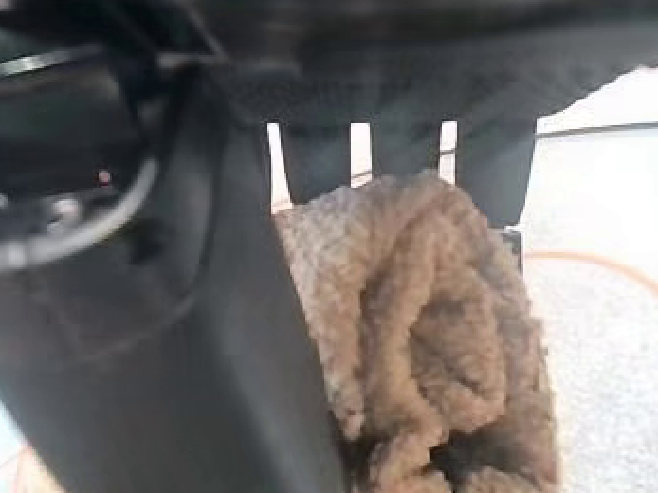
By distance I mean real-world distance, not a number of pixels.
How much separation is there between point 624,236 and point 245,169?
17.3cm

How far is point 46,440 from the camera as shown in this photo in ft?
0.216

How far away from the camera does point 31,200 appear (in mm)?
61

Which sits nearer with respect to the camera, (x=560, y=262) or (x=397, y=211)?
(x=397, y=211)

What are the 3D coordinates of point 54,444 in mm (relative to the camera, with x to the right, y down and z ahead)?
(-31, 23, 66)

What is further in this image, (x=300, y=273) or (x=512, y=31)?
(x=300, y=273)

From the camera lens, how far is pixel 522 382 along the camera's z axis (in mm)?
87

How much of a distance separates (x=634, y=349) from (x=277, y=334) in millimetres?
132

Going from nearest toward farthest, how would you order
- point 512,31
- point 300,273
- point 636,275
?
point 512,31 < point 300,273 < point 636,275

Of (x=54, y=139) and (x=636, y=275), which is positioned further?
(x=636, y=275)

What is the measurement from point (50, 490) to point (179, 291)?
104 millimetres

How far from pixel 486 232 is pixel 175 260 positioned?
0.051 metres

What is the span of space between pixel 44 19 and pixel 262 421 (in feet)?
0.160

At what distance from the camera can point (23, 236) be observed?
0.190ft

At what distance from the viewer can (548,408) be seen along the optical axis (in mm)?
88

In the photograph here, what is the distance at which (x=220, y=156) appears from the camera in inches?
2.53

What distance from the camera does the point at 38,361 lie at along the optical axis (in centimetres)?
6.0

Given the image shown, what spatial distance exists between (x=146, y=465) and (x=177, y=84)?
4.4 cm

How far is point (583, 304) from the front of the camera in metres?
0.183

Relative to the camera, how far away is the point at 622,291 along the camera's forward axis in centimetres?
18.1

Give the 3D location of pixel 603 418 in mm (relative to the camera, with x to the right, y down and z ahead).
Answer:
(75, 47, 151)

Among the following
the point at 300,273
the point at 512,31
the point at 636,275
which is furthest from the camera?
the point at 636,275

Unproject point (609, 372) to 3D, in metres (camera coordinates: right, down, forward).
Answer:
(0.081, 0.036, 0.160)
